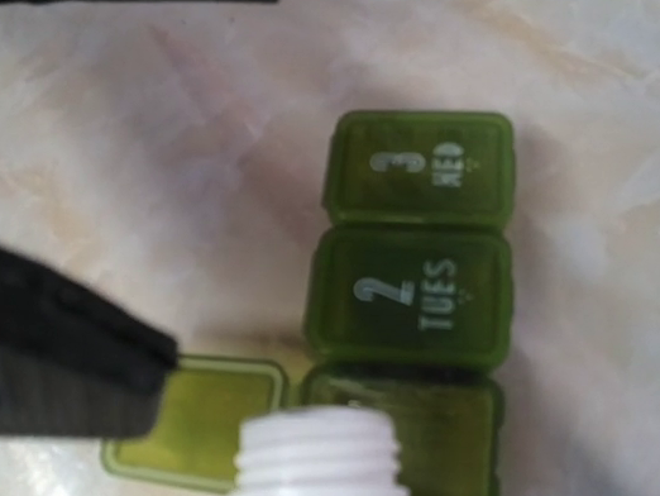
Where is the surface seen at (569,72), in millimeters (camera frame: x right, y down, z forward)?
(67, -49, 171)

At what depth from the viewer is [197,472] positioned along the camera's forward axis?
4.98 inches

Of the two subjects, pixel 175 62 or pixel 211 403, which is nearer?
pixel 211 403

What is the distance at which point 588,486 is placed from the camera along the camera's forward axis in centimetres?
12.7

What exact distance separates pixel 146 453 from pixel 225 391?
2.2 cm

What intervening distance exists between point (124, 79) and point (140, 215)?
0.054m

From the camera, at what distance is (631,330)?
0.139 m

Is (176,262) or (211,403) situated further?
(176,262)

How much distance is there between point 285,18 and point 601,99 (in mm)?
100

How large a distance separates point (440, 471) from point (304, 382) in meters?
0.032

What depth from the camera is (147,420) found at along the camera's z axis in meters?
0.057

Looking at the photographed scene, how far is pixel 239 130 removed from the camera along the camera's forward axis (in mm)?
184

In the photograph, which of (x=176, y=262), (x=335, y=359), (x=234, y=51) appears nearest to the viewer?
(x=335, y=359)

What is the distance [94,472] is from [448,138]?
0.116 m

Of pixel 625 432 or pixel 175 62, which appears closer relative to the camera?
pixel 625 432

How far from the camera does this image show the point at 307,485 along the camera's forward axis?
7.8cm

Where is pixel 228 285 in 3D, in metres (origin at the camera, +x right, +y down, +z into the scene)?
(-0.026, 0.010, 0.164)

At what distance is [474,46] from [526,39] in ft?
0.050

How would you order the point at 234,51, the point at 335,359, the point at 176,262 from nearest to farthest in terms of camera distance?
the point at 335,359 → the point at 176,262 → the point at 234,51

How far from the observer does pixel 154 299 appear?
6.55 inches

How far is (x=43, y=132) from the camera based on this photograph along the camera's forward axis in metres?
0.201

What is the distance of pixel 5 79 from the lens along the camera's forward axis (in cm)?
21.7

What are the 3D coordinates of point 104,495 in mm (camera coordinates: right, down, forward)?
(-55, 60, 147)
